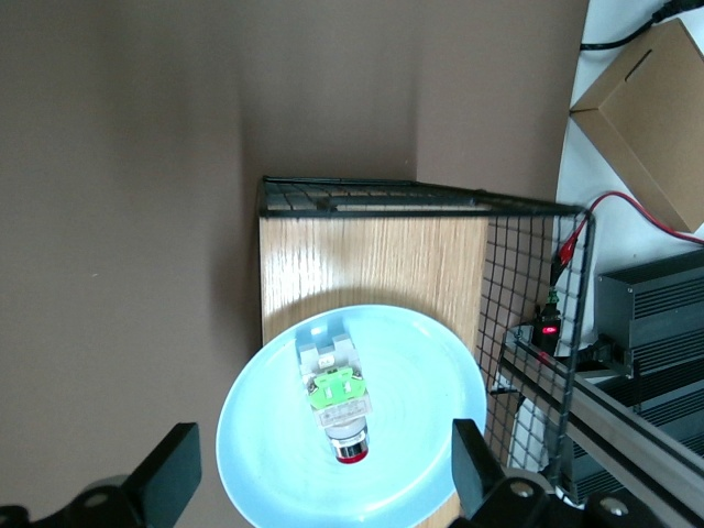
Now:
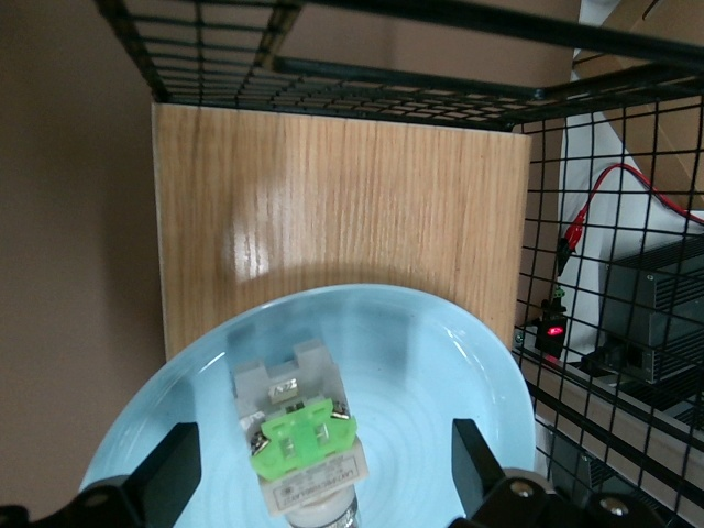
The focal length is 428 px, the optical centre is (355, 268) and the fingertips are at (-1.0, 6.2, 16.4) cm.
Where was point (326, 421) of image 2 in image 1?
[349, 379]
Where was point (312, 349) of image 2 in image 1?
[343, 340]
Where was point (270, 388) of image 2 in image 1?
[319, 360]
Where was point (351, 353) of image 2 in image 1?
[367, 342]
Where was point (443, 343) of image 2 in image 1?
[426, 340]
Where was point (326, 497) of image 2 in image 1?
[348, 422]
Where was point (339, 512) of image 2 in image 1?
[356, 431]
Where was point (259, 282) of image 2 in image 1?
[314, 300]
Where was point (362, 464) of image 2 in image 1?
[369, 405]
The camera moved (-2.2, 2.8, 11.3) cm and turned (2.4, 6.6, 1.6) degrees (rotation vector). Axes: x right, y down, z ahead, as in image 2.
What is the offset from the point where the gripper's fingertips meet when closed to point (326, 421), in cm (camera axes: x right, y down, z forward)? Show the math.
Match in image 1: (349, 379)
Lens distortion: small
Corrected for the turn = (349, 379) rotated by (-2.4, -6.6, -1.6) degrees = (302, 400)
Shift in x = 302 - 326 = -24 px
Pixels from centre = 302 - 355 = -53 px
Depth = (focal length · move right - pixels from centre · move ahead) / shift = (428 · (-2.2) - (-53) · 11.3) / (-24) = (-941.6 - (-598.9)) / (-24) = -342.7 / (-24) = 14.3 cm
Right of the camera = (x - centre x) · depth / focal length = (326 - 355) · 14.3 / 428 = -1.0 cm
Down from the camera = (y - centre y) · depth / focal length = (421 - 268) · 14.3 / 428 = 5.1 cm
From the fingertips = (right, down, depth) - fingertips = (-1.0, 5.1, 14.3) - (-1.0, 6.2, 16.4) = (0.0, -1.1, -2.1) cm
Between the fingers? maybe
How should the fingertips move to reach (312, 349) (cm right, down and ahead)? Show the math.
Match in image 1: (343, 340)
Lens distortion: small
Corrected for the turn = (343, 340) rotated by (-2.4, -6.6, -1.6) degrees = (295, 360)
Shift in x = 295 - 312 = -17 px
Pixels from centre = 295 - 355 = -60 px
Depth = (focal length · move right - pixels from centre · move ahead) / shift = (428 · (-2.2) - (-60) · 11.3) / (-17) = (-941.6 - (-678)) / (-17) = -263.6 / (-17) = 15.5 cm
Right of the camera = (x - centre x) · depth / focal length = (312 - 355) · 15.5 / 428 = -1.6 cm
Down from the camera = (y - centre y) · depth / focal length = (349 - 268) · 15.5 / 428 = 2.9 cm
From the fingertips = (right, down, depth) - fingertips = (-1.6, 2.9, 15.5) - (-1.0, 6.2, 16.4) = (-0.6, -3.3, -0.9) cm
Between the fingers? no
